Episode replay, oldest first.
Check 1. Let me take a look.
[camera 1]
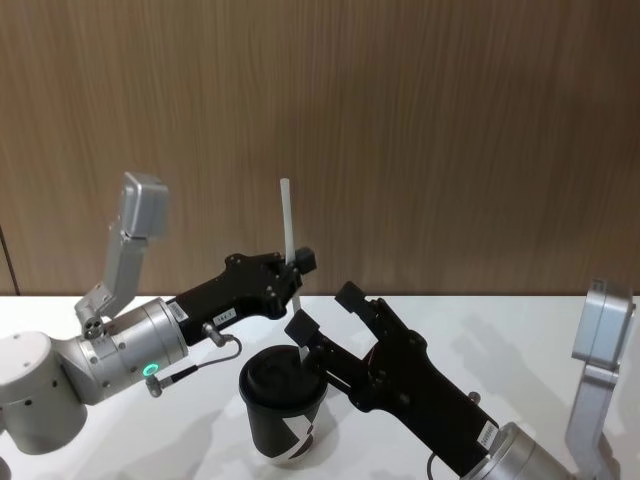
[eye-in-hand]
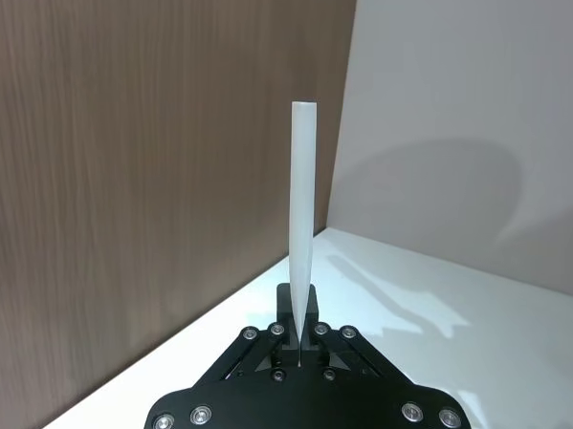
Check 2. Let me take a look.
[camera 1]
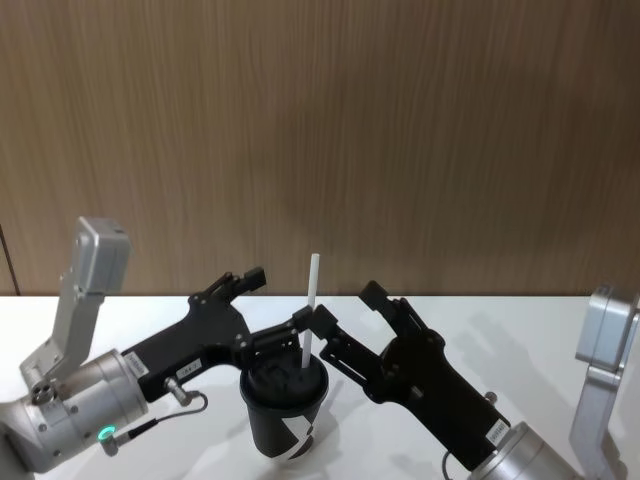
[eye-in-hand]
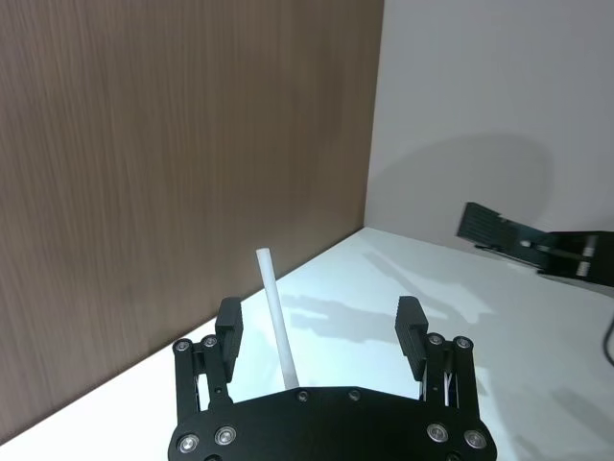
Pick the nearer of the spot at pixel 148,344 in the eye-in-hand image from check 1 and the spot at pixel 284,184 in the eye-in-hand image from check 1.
the spot at pixel 148,344 in the eye-in-hand image from check 1

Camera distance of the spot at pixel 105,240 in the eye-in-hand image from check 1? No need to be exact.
33 centimeters

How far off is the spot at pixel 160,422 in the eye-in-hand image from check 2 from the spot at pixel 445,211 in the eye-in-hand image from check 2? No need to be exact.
64 centimeters

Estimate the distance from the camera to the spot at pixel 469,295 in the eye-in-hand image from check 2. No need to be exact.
62 centimeters

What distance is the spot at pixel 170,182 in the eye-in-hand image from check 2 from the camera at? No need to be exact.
41 centimeters

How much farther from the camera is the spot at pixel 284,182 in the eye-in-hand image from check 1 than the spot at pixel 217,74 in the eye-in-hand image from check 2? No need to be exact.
19 centimeters

